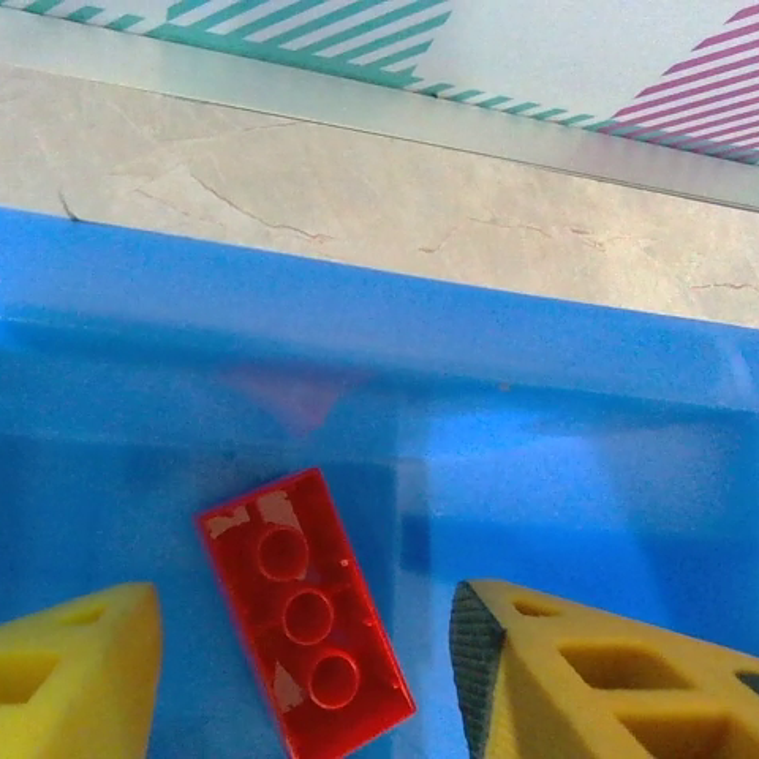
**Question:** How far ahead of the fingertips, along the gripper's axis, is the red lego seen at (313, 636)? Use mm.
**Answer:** 35

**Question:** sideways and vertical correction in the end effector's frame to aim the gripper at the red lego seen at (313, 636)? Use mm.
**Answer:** 2 right; 44 down

